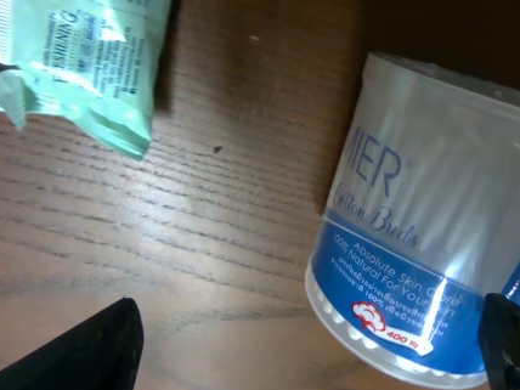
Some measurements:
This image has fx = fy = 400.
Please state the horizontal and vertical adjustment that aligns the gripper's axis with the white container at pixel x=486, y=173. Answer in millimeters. right 50 mm, up 30 mm
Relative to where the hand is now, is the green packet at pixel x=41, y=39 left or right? left
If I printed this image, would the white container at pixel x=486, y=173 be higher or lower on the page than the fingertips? higher
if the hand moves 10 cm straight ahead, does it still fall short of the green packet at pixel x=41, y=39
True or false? false
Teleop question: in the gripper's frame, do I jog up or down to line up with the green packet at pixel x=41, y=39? up
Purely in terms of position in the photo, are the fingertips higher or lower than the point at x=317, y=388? higher
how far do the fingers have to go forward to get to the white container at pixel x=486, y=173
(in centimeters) 2.7 cm
